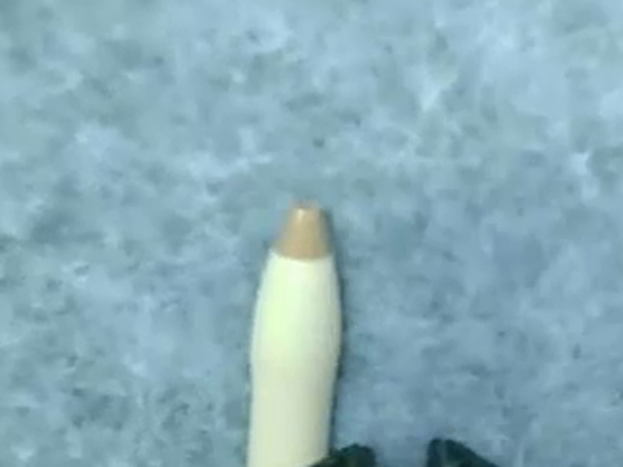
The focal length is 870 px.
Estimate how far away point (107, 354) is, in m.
0.112
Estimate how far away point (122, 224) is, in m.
0.104
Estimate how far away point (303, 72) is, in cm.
9.7
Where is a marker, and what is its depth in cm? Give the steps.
Pixel: (296, 329)
Edge pixels: (251, 349), (337, 352)
Span in the image = √((337 − 251)² + (352 − 349)²) = 86 px
Physical span ≈ 1.1 cm
Distance from the camera = focal length × physical span ÷ span in the image = 870 × 1.1 ÷ 86 = 11.1 cm
